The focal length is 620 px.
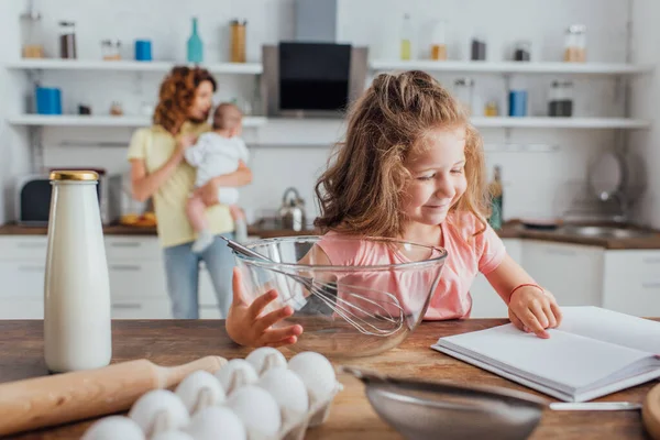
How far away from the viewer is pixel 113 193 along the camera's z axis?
341 centimetres

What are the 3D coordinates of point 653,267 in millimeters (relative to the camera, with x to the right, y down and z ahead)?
(1505, 222, 2893)

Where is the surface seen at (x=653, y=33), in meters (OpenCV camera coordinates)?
(1.77, -1.02, 3.41)

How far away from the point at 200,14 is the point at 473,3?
1574 mm

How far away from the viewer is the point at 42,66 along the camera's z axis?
3.25m

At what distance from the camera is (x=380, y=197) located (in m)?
1.21

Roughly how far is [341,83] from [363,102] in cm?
216

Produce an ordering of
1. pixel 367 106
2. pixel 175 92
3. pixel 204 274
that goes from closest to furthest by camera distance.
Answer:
pixel 367 106 < pixel 175 92 < pixel 204 274

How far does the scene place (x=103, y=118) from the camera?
3277mm

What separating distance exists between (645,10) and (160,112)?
8.93ft

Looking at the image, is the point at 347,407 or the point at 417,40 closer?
the point at 347,407

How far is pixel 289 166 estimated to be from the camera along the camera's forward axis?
3.66 metres

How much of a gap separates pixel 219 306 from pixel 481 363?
2127 millimetres

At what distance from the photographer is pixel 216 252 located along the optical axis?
107 inches

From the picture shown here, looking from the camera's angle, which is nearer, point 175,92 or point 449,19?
point 175,92

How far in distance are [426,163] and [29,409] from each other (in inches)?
30.9

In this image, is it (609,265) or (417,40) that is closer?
(609,265)

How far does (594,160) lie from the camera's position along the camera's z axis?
3.72 meters

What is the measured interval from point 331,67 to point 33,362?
270 cm

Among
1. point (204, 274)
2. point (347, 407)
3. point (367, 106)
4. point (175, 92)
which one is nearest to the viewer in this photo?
point (347, 407)

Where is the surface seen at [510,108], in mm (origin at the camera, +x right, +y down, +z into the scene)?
(1015, -627, 3494)

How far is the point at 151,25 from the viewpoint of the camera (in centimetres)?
353

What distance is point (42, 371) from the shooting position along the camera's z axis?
2.69ft
